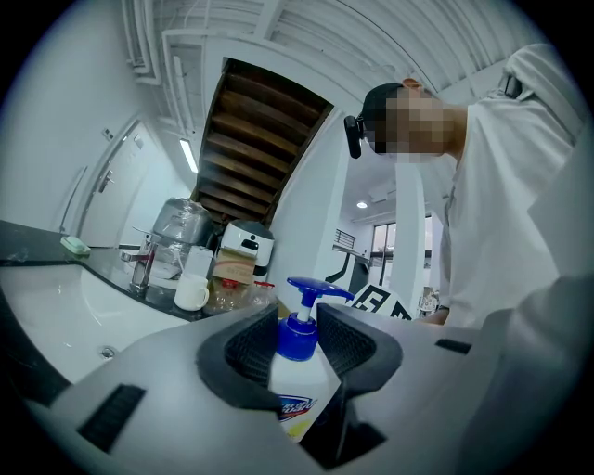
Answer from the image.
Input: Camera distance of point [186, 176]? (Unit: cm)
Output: 334 cm
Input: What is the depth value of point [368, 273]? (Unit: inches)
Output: 52 in
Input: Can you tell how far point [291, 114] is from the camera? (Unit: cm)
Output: 136 cm
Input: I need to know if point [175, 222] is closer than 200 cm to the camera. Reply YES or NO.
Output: YES
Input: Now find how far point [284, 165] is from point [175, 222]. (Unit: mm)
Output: 1488 mm
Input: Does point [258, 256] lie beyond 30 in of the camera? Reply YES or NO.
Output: YES
